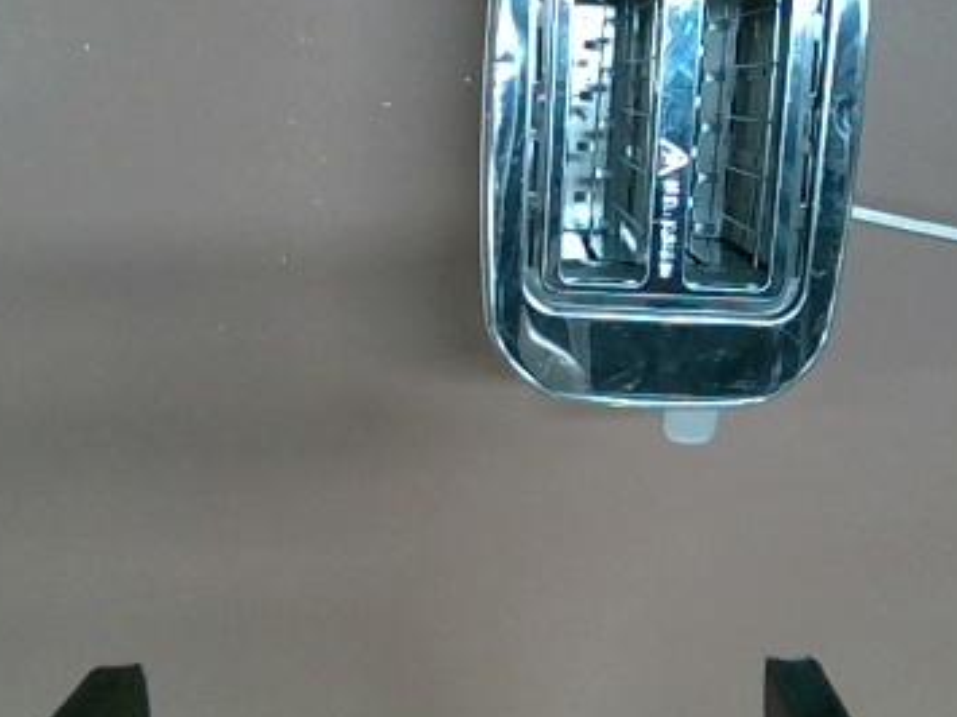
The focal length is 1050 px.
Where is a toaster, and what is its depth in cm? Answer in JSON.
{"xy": [675, 95], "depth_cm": 42.3}
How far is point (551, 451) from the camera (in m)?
0.64
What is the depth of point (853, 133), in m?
0.43
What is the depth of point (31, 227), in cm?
61.1
